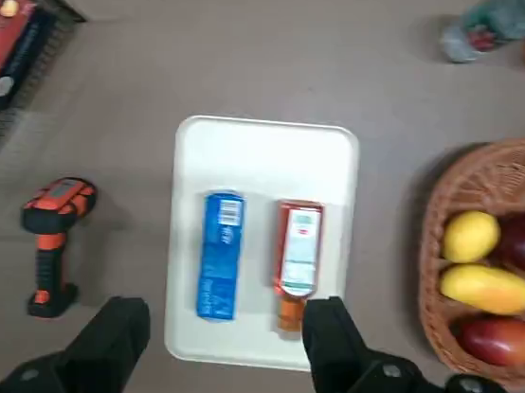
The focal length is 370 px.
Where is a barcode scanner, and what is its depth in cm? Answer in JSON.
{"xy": [53, 245], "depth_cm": 46.9}
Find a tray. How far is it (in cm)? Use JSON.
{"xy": [179, 243], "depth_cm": 55.7}
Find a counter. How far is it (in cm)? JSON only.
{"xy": [323, 16], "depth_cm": 51.6}
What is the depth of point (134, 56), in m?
0.533
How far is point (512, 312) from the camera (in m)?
0.493
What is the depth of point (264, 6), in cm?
51.8
